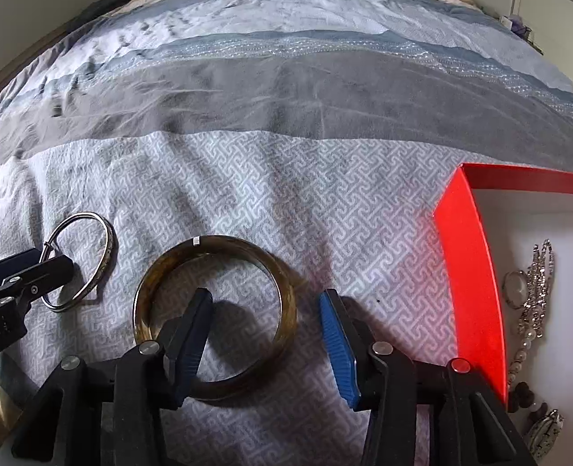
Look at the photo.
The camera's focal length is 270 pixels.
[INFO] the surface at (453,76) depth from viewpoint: 21 cm
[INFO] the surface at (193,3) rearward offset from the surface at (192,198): 37 cm
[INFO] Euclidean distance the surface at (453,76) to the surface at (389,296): 25 cm
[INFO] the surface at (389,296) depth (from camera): 11 cm
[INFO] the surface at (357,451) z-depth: 8 cm
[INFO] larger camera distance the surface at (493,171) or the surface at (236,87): the surface at (236,87)
